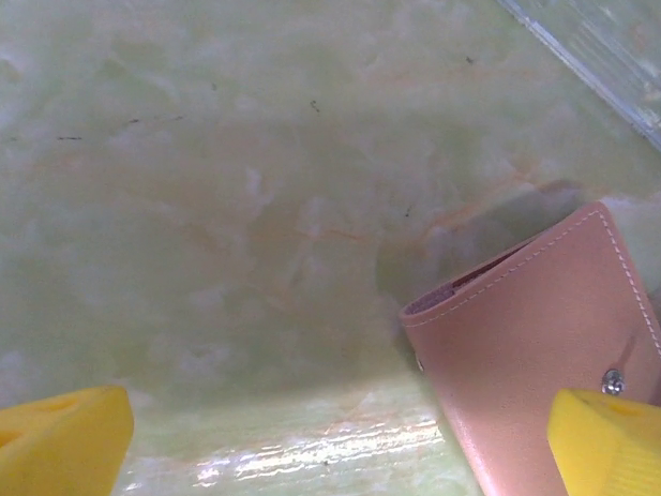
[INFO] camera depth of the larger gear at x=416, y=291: not in this picture
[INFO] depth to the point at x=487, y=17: 13.5 centimeters
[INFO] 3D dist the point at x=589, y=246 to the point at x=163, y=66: 13.8 centimeters
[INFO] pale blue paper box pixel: can't see any pale blue paper box
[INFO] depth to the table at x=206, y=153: 11.9 centimeters
